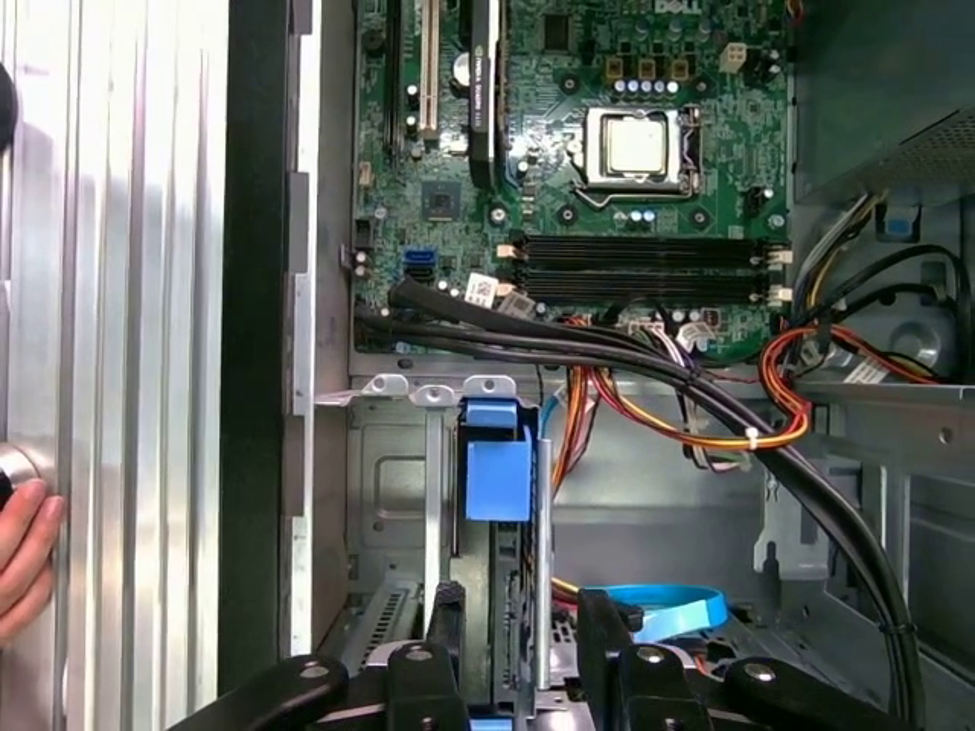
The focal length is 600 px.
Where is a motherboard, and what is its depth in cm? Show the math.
Location: (567, 156)
Opposite edges: (355, 172), (785, 180)
Apparent span = √((785 − 355)² + (180 − 172)²) = 430 px
Physical span ≈ 24.2 cm
Distance from the camera = focal length × physical span ÷ apparent span = 600 × 24.2 ÷ 430 = 33.8 cm
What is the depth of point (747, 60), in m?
0.34
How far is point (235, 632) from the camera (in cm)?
18.1
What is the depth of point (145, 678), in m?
0.36
